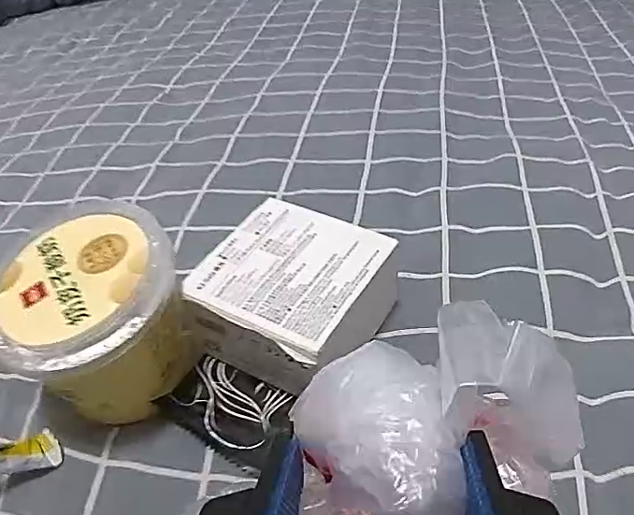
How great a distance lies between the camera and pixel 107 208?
24.9cm

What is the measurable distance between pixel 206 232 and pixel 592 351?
0.715ft

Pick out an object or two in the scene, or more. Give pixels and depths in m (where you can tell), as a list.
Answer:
- small torn wrapper scrap [11,454]: 0.232 m
- crumpled clear plastic bag [399,450]
- white box [296,291]: 0.229 m
- yellow lidded cup [86,309]: 0.205 m
- dark packet [231,412]: 0.236 m

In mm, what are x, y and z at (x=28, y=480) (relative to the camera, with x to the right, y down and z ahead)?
(-132, 95, 221)

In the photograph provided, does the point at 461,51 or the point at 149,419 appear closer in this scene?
the point at 149,419

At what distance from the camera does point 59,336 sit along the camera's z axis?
0.20 metres

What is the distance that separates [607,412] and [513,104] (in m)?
0.29

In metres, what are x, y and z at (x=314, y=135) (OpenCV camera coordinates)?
(-0.003, -0.087, 0.408)

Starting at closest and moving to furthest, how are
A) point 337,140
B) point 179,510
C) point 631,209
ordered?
point 179,510, point 631,209, point 337,140

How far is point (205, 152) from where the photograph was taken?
0.41m

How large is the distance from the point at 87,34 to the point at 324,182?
53.9 cm

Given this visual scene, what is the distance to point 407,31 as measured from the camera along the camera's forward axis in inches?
22.59

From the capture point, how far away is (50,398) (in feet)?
0.83

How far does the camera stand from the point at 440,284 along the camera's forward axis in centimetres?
27.9

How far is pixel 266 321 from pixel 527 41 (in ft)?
1.55

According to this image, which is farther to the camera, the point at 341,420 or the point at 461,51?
the point at 461,51

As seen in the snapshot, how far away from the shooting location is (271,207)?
271 mm

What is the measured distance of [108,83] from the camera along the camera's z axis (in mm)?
544
